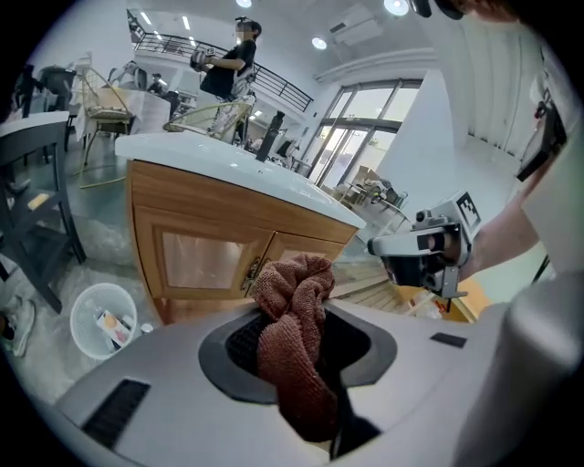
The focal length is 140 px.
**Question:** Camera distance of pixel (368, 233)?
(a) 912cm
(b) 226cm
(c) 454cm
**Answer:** (b) 226cm

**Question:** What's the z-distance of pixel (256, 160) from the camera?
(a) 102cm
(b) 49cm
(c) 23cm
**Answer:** (b) 49cm

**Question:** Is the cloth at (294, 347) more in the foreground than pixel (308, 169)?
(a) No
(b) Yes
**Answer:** (b) Yes

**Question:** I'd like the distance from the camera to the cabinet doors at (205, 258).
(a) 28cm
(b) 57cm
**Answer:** (a) 28cm

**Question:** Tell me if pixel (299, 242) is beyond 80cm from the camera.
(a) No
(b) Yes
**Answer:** (a) No

